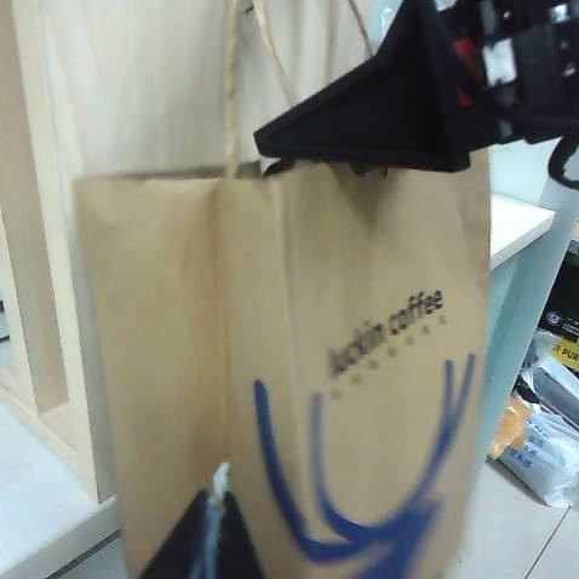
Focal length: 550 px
**Is the wood-grain board at (135, 95) at a distance of less than 100 millimeters from the tips of the gripper fingers? Answer yes or no.**
no

